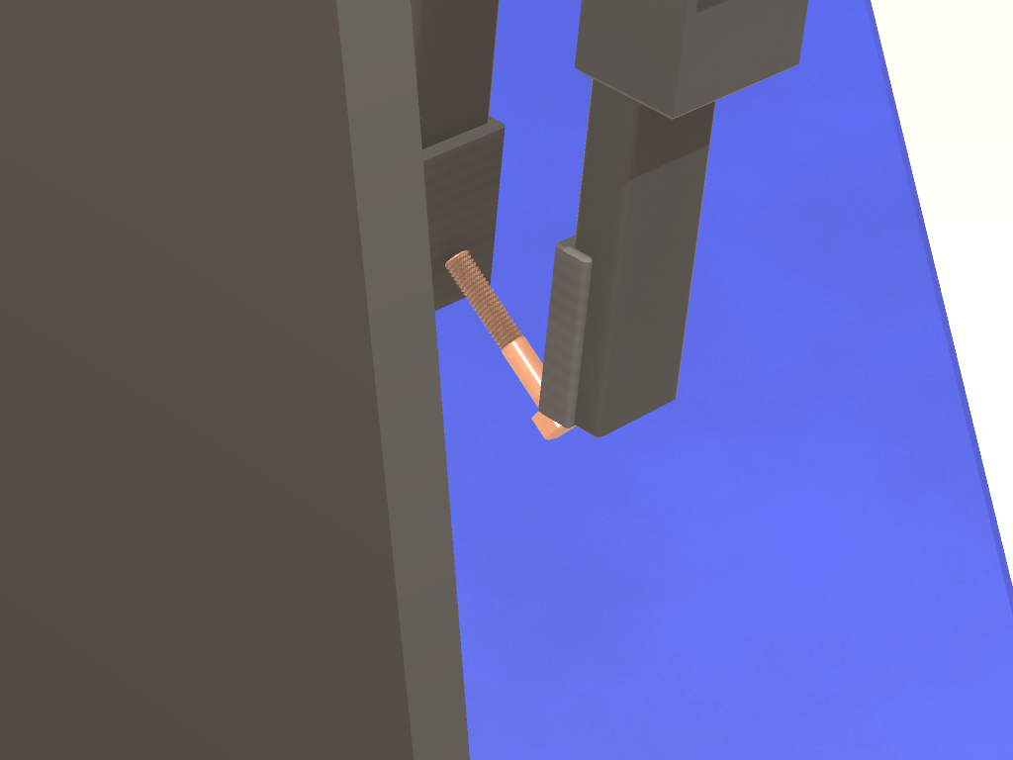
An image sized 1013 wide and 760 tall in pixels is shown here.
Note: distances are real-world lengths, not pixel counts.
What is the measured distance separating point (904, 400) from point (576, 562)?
0.287 feet

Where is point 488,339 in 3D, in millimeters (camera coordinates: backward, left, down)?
(-738, 4, -9)

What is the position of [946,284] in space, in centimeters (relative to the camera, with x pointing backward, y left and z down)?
(-198.5, -27.5, -6.0)

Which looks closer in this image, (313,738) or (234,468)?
(234,468)

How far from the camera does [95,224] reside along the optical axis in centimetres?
33.4

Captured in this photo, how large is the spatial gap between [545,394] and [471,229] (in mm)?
40

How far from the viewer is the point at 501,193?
76.9 centimetres

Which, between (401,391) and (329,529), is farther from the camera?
(329,529)

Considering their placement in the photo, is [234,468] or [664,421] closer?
[234,468]

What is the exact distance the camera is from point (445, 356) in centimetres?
73.5

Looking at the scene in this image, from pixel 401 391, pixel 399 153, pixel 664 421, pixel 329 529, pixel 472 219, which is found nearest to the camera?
pixel 399 153

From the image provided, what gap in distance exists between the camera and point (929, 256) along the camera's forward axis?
0.751 m

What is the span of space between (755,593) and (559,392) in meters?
0.169

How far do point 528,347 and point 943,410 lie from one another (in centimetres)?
19.4

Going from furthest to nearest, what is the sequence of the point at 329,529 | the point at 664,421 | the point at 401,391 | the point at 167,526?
the point at 664,421 → the point at 167,526 → the point at 329,529 → the point at 401,391

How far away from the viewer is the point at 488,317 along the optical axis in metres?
0.552

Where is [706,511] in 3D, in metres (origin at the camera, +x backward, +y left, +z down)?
(-0.703, -0.044, 0.029)

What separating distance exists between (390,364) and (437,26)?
0.768 ft

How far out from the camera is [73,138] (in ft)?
1.068

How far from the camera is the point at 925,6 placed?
2.152m

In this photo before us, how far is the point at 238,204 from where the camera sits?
30.4cm

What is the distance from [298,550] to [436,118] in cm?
20.8

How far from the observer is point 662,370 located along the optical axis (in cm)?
53.5
